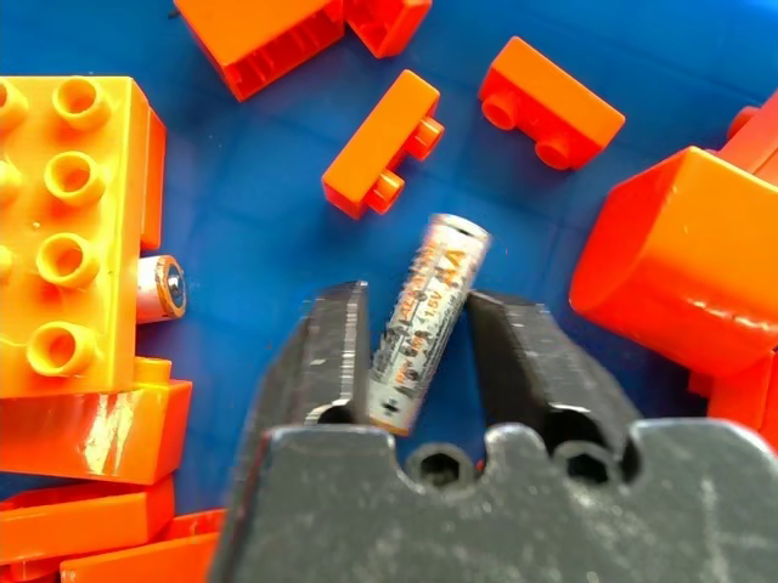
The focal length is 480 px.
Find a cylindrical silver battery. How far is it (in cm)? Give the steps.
Location: (428, 318)
Opposite edges: (393, 311), (449, 334)
Apparent size = √((449 − 393)² + (334 − 311)²) = 61 px
Actual size ≈ 1.3 cm
Distance = focal length × actual size ÷ apparent size = 480 × 1.3 ÷ 61 = 10.2 cm
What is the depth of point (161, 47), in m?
0.12
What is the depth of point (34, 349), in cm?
7.9
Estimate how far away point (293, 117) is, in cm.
11.9
